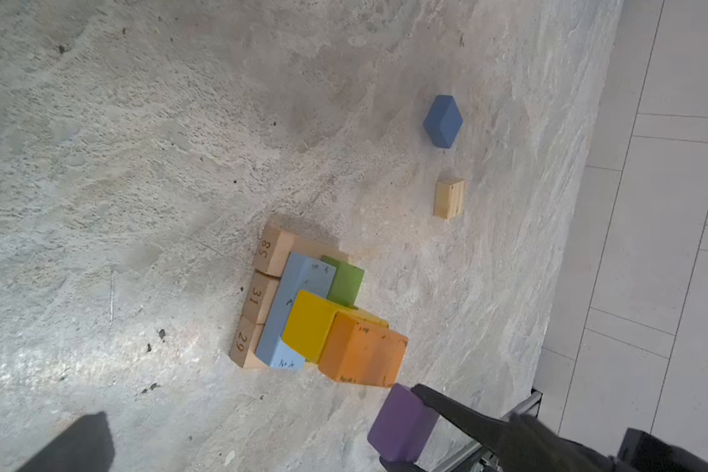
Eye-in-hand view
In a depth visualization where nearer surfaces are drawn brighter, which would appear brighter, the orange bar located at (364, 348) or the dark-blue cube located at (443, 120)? the orange bar
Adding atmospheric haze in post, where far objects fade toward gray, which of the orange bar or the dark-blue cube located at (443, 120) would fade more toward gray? the dark-blue cube
